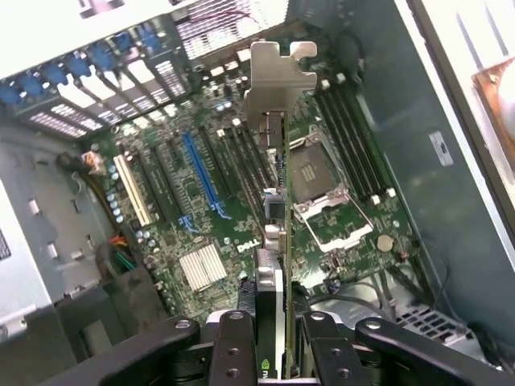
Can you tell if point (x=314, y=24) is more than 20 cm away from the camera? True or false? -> True
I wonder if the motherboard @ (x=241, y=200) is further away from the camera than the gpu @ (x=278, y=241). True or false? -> True
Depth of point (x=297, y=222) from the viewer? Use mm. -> About 378 mm
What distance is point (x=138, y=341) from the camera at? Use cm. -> About 8.7 cm
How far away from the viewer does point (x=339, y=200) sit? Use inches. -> About 14.5 in
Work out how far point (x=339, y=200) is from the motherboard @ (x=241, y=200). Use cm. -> About 11.4 cm
